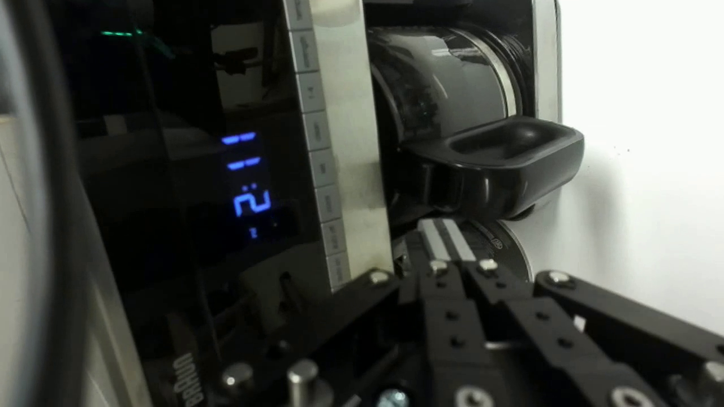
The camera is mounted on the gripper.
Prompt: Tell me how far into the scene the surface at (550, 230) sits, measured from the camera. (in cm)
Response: approx. 39.7 cm

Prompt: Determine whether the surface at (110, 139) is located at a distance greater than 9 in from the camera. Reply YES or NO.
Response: NO

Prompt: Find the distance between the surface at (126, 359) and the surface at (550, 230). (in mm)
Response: approx. 364 mm

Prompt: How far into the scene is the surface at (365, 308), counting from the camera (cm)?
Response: approx. 10.5 cm

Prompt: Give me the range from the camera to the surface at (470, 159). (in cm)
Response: approx. 22.4 cm

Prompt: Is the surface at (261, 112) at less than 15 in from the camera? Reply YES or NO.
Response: YES

